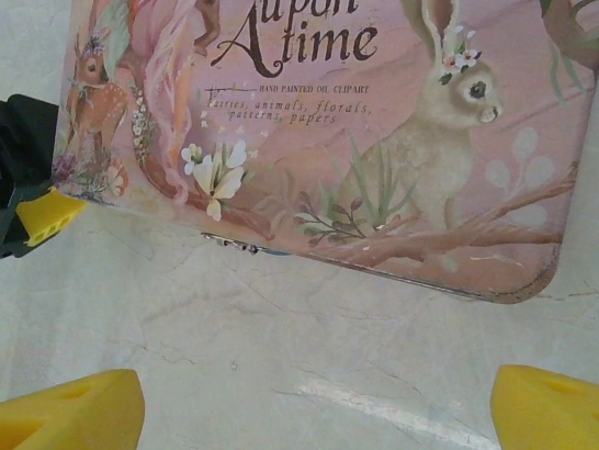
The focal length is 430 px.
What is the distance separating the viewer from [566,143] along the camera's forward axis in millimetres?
108

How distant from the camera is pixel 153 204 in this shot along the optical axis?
7.63 inches

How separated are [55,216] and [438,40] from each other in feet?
0.959

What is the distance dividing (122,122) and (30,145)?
0.277 ft

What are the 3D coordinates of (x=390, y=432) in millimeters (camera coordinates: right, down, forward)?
(47, 108, 222)

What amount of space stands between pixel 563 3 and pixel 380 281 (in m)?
0.148

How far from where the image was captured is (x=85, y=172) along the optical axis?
0.221 meters

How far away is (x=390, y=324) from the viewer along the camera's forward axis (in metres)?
0.222

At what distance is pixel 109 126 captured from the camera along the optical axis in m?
0.212

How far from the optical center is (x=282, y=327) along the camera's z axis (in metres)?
0.259

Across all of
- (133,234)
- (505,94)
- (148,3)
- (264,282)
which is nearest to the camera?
(505,94)

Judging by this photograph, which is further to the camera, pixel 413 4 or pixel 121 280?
pixel 121 280

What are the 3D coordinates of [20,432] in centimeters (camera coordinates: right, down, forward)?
(-4.8, 3.5, 7.4)

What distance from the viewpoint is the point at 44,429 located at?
0.223 ft

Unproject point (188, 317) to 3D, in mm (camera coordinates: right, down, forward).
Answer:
(-78, 65, 302)

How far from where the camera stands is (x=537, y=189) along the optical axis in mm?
111

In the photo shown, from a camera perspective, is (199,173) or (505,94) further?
(199,173)

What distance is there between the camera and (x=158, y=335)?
31.9 cm

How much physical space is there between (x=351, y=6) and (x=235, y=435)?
0.839ft

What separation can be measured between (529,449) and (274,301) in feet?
0.632

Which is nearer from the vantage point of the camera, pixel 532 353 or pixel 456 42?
pixel 456 42

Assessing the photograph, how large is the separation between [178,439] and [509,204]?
28.7cm

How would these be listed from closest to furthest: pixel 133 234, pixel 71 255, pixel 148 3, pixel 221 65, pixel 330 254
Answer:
pixel 330 254 < pixel 221 65 < pixel 148 3 < pixel 133 234 < pixel 71 255
